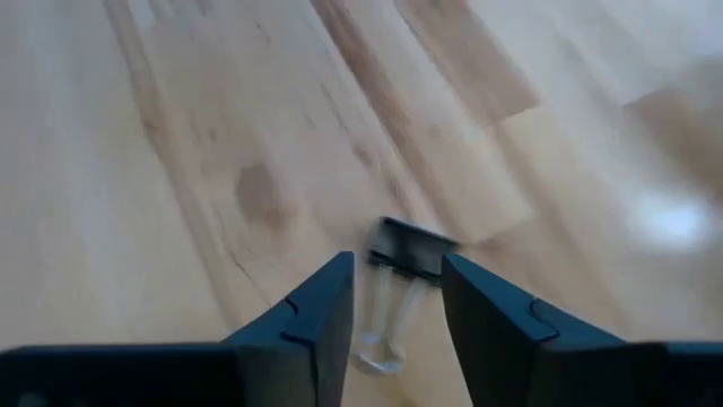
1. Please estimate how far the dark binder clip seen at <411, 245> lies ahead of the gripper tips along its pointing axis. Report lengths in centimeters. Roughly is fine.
4 cm
